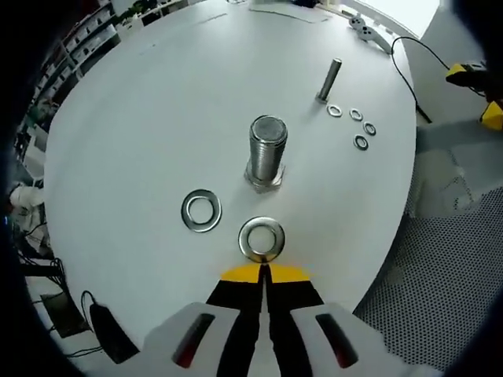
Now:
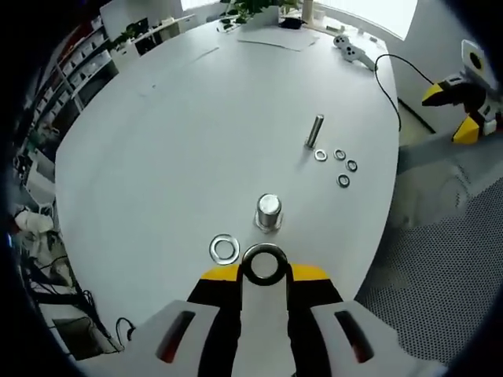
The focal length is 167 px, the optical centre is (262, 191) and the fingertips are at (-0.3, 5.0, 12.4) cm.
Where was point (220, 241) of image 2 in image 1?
[197, 199]
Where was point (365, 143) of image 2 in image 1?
[384, 110]
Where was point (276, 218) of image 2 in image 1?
[276, 169]
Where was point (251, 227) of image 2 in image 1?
[240, 184]
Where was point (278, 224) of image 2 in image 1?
[278, 179]
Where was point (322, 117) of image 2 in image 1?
[340, 61]
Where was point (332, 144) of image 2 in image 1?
[347, 101]
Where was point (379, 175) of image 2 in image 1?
[399, 145]
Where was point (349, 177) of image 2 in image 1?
[367, 140]
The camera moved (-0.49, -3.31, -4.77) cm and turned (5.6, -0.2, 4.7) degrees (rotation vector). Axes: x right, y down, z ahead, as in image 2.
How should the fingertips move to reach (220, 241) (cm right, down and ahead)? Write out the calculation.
Match in image 1: (197, 199)
Lens distortion: small
With the camera's turn undone = (197, 199) rotated by (-5.6, 0.2, -4.7) degrees = (199, 221)
Shift in x = 199 − 220 = -21 px
Pixels from centre = 199 − 262 = -63 px
Depth = (focal length × move right − pixels from centre × move ahead) ÷ shift = (167 × (-0.49) − (-63) × (-4.77)) ÷ (-21) = (-81.83 − 300.51) ÷ (-21) = -382.34 ÷ (-21) = 18.2 cm
Right of the camera ≈ -4.8 cm
Down from the camera ≈ 5.8 cm
Offset = (right, down, depth) − fingertips = (-4.8, 5.8, 18.2) − (-0.3, 5.0, 12.4) = (-4.5, 0.8, 5.8) cm
Is that point where the fingertips would close? no
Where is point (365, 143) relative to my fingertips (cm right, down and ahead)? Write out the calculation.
Match in image 1: (384, 110)
Lens distortion: too large to triangulate
Estimated depth ≈ 23.5 cm
Right of the camera ≈ 17.6 cm
Down from the camera ≈ -8.1 cm
Offset = (right, down, depth) − fingertips = (17.6, -8.1, 23.5) − (-0.3, 5.0, 12.4) = (17.9, -13.1, 11.1) cm
Is that point where the fingertips would close? no
